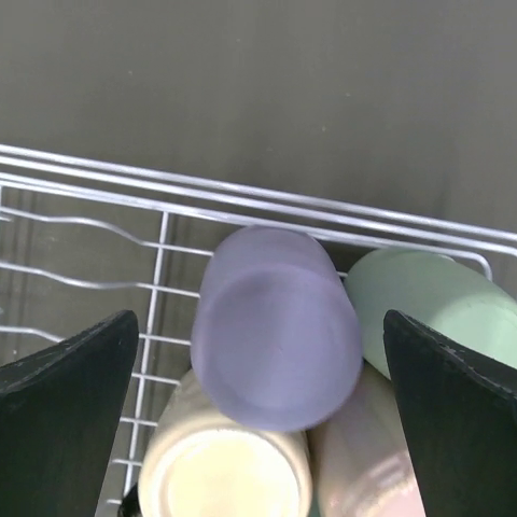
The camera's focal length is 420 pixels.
1. Hit the dish rack seen at (15,214) from its left side, as seen in the image: would it move toward the picture's middle?
a) no b) yes
b
2. If each half of the frame held a separate inventory, which half's inventory, left or right, would be missing the dish rack seen at (15,214)?
a) left b) right
b
